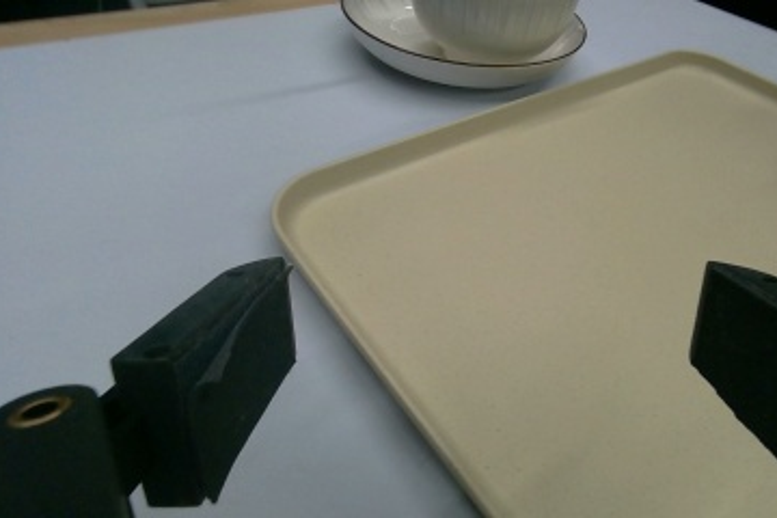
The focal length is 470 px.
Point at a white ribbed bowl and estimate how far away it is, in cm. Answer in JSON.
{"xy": [499, 31], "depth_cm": 28.0}
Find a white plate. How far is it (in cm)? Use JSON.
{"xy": [421, 59], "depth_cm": 28.7}
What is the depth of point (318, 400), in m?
0.163
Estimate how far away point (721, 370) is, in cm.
8.7
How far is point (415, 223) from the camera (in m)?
0.227
